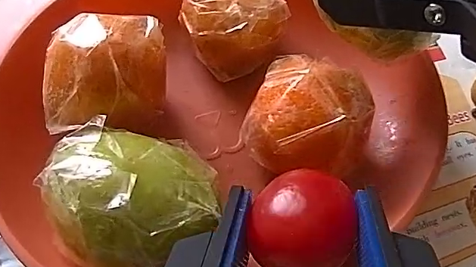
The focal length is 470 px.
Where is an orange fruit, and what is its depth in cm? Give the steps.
Pixel: (310, 115)
Edge pixels: (251, 103), (368, 135)
Span in pixels = √((368 − 251)² + (135 − 103)²) = 121 px
Real span ≈ 3.6 cm
Distance = focal length × real span / span in pixels = 470 × 3.6 / 121 = 14.0 cm
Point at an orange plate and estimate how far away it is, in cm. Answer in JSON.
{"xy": [206, 111], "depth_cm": 16.6}
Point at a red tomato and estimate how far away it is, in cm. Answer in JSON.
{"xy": [302, 221], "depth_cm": 10.8}
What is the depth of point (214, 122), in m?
0.164
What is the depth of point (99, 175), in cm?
10.4
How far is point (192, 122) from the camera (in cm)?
16.2
